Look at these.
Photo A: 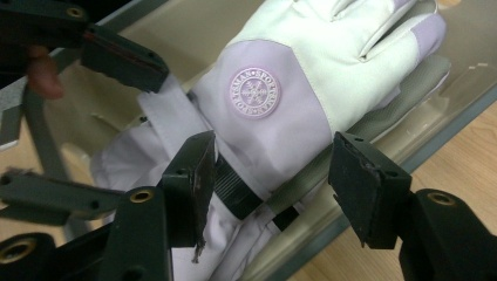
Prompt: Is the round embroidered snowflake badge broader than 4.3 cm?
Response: nope

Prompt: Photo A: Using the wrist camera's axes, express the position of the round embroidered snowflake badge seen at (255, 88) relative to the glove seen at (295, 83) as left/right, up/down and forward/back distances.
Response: left by 2.2 cm, down by 0.3 cm, back by 0.1 cm

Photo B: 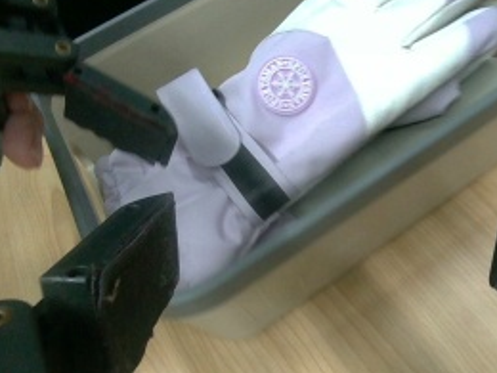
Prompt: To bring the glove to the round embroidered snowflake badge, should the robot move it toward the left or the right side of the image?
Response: left

